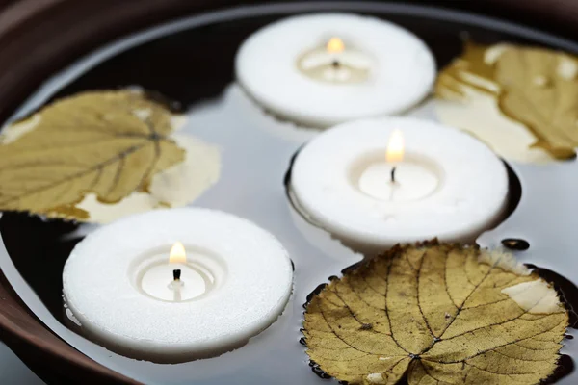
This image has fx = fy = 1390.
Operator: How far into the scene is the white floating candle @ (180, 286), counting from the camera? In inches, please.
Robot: ~16.7 inches
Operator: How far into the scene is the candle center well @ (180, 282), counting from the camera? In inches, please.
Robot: ~16.8 inches
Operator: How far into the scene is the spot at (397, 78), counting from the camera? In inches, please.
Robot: ~20.7 inches
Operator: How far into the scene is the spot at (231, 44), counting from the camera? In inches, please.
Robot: ~22.1 inches
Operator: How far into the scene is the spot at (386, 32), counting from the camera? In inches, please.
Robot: ~21.8 inches
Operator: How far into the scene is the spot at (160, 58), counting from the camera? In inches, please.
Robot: ~21.8 inches
